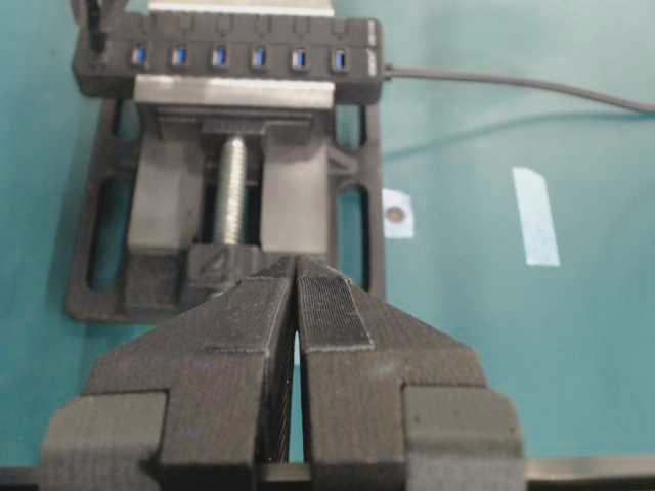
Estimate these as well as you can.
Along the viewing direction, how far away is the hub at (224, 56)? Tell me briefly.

In camera coordinates, the hub at (224, 56) has a depth of 32.8 cm.

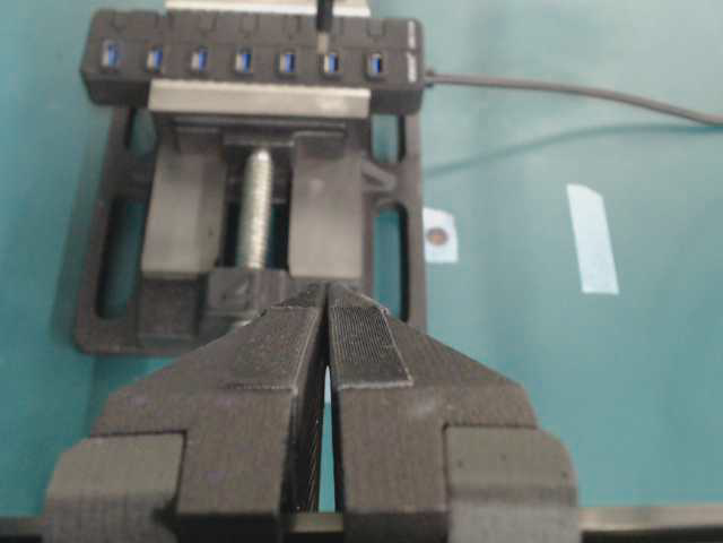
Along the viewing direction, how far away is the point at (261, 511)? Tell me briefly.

In camera coordinates, the point at (261, 511) has a depth of 7.4 cm.

